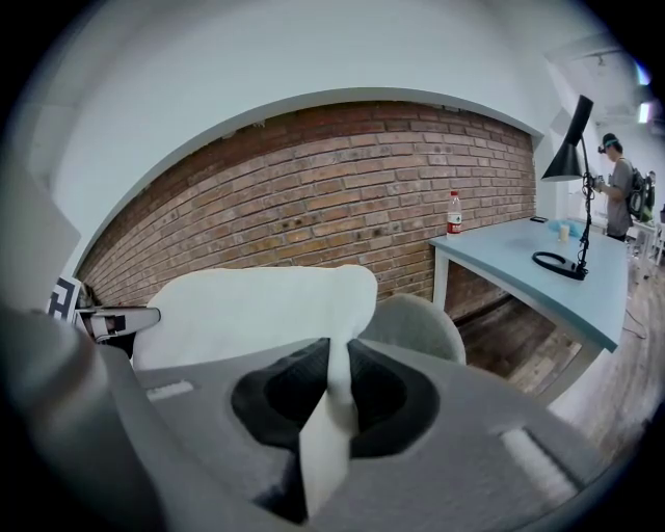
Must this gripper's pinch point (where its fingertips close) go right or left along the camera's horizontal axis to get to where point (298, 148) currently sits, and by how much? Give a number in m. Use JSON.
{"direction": "left", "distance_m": 0.146}

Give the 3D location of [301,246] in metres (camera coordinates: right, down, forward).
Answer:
(-0.154, -0.069, 0.702)

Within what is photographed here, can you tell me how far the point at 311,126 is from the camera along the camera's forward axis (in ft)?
1.739

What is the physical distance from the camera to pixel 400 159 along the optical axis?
60.2 cm

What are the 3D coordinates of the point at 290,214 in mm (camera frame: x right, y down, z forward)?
(-196, -206, 651)

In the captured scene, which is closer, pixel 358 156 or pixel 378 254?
pixel 358 156

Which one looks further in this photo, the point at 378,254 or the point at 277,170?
the point at 378,254

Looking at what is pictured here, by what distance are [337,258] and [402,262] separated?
337 mm

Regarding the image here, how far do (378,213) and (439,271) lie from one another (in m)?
0.457

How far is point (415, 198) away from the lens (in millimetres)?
666

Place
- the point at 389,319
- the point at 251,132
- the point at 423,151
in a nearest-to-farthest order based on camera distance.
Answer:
the point at 389,319 < the point at 251,132 < the point at 423,151

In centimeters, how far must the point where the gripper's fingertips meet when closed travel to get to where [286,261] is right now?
65.5

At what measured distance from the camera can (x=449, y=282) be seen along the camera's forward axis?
83.0 cm

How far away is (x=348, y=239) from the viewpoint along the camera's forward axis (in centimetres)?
70.8

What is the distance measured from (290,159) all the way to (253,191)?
0.692 ft

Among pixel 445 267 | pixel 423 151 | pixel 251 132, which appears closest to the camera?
pixel 251 132

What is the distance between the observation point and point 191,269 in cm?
68.9

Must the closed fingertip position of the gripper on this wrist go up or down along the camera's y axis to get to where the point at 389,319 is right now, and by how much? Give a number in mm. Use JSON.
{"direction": "down", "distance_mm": 93}

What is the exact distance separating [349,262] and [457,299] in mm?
807

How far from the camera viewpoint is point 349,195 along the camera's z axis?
0.645 m

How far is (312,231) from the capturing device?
0.684 metres

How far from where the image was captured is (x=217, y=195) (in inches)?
23.15

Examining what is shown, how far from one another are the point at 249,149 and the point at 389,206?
2.178ft

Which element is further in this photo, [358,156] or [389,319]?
[358,156]

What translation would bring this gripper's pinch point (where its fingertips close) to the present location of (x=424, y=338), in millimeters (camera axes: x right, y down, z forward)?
(179, 95, 158)

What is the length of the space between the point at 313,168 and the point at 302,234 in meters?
0.284

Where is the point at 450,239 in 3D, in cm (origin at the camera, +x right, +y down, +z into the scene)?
(54.5, -10.7, 64.9)
